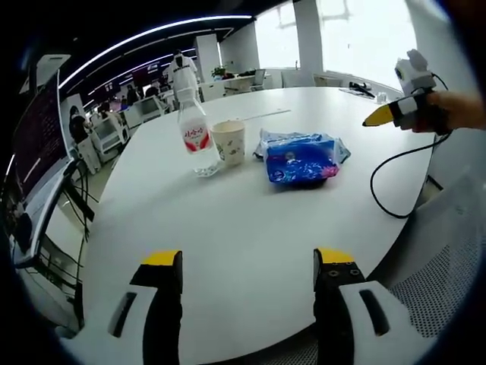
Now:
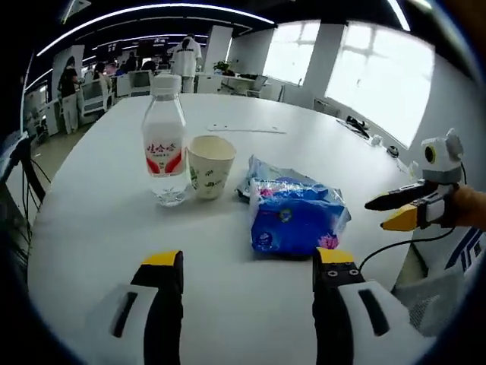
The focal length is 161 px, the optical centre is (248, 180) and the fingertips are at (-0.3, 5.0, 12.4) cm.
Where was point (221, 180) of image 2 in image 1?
[240, 147]
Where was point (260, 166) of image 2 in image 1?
[269, 135]
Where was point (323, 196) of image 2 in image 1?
[319, 140]
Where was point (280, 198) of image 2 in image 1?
[282, 146]
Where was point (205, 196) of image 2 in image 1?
[232, 163]
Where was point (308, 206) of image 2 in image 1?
[306, 147]
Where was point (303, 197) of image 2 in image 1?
[301, 142]
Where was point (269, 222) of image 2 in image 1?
[279, 163]
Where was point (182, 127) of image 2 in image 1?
[204, 116]
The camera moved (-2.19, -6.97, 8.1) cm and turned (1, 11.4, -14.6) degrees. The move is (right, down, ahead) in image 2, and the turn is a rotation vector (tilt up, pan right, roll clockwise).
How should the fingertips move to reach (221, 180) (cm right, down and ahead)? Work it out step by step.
Same point in image 1: (240, 147)
Lens distortion: small
Corrected for the turn = (240, 147) rotated by (-1, -11.4, 14.6) degrees = (216, 144)
Disparity in y = 144 - 180 = -36 px
Pixels from centre = 144 - 180 = -36 px
Depth = (focal length × move down - pixels from centre × move ahead) / disparity = (161 × (-6.97) - (-36) × 8.1) / (-36) = (-1122.17 - (-291.6)) / (-36) = -830.57 / (-36) = 23.1 cm
Right of the camera = (x - centre x) × depth / focal length = (221 - 248) × 23.1 / 161 = -3.9 cm
Down from the camera = (y - centre y) × depth / focal length = (180 - 180) × 23.1 / 161 = 0.0 cm
Offset = (right, down, depth) - fingertips = (-3.9, 0.0, 23.1) - (-0.3, 5.0, 12.4) = (-3.6, -5.0, 10.7) cm
Between the fingers? no
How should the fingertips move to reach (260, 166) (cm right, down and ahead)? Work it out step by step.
Same point in image 1: (269, 135)
Lens distortion: small
Corrected for the turn = (269, 135) rotated by (-1, -11.4, 14.6) degrees = (247, 141)
Disparity in y = 141 - 166 = -25 px
Pixels from centre = 141 - 180 = -39 px
Depth = (focal length × move down - pixels from centre × move ahead) / disparity = (161 × (-6.97) - (-39) × 8.1) / (-25) = (-1122.17 - (-315.9)) / (-25) = -806.27 / (-25) = 32.3 cm
Right of the camera ≈ 2.4 cm
Down from the camera ≈ -3.0 cm
Offset = (right, down, depth) - fingertips = (2.4, -3.0, 32.3) - (-0.3, 5.0, 12.4) = (2.7, -8.0, 19.9) cm
Between the fingers? no
